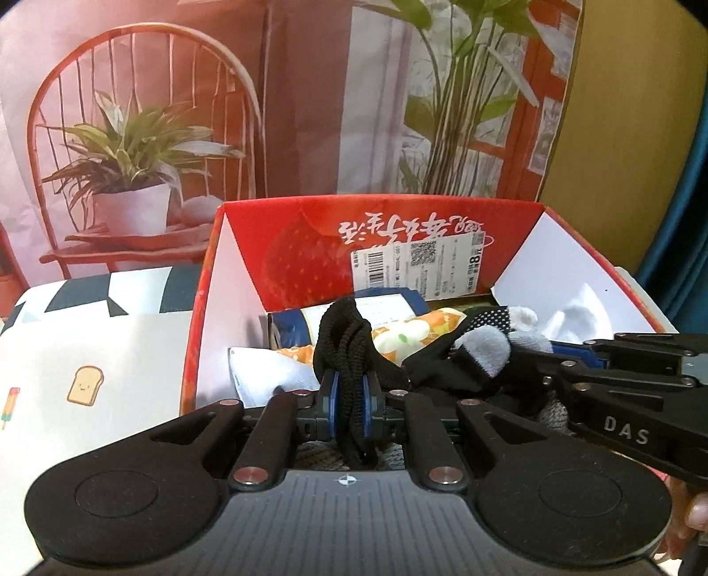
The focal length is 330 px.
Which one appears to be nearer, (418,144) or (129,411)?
(129,411)

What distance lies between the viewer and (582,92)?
380 millimetres

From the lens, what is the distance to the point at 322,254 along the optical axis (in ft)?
0.875

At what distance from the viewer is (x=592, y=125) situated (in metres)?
0.405

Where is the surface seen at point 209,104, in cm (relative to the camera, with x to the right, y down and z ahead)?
(-18.4, -24.9, 34.9)

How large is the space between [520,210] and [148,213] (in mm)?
496

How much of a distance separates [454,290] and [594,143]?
1.439ft

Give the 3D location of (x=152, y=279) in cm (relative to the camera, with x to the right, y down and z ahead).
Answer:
(-24.2, -2.0, 35.3)

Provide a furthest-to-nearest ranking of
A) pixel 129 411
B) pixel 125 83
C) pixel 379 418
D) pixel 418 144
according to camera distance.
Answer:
pixel 418 144
pixel 125 83
pixel 129 411
pixel 379 418

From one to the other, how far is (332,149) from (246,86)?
0.153 metres

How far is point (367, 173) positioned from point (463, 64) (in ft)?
0.751

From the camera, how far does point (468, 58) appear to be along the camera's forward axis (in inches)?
14.17

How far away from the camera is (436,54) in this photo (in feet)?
1.167

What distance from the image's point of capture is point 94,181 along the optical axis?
363 mm

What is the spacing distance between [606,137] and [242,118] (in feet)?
1.977

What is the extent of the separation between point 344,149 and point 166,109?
0.851ft

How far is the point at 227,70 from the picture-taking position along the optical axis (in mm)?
323

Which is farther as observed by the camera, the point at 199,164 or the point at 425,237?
the point at 199,164

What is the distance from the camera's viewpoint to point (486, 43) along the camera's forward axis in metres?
0.343

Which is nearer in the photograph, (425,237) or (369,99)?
(425,237)

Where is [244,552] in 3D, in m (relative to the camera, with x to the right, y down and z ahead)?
(-0.016, 0.040, 0.038)

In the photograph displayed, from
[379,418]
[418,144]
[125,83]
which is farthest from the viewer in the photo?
[418,144]

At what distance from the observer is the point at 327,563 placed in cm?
3.7
